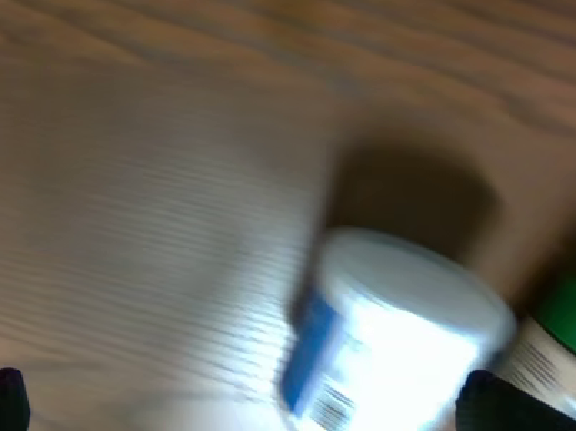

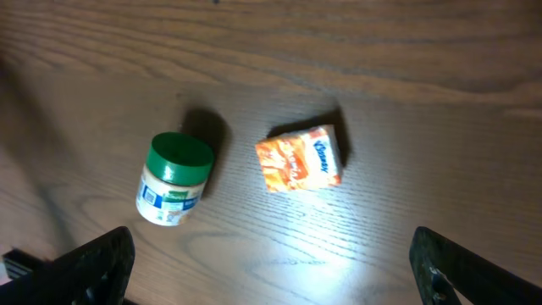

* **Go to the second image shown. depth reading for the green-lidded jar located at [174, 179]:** 0.268 meters
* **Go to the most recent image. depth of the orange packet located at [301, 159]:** 0.244 meters
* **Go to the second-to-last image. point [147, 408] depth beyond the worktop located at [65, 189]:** 0.042 meters
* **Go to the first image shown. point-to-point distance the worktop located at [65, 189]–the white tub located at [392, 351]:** 0.184 meters
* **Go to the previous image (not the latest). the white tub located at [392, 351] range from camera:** 0.184 meters
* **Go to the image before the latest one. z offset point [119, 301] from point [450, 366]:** 0.079 meters
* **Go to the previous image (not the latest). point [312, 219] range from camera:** 0.241 meters
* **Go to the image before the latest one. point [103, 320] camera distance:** 0.265 meters
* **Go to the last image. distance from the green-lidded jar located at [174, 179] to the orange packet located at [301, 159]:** 0.125 meters
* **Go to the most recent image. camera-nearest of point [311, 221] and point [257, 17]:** point [257, 17]
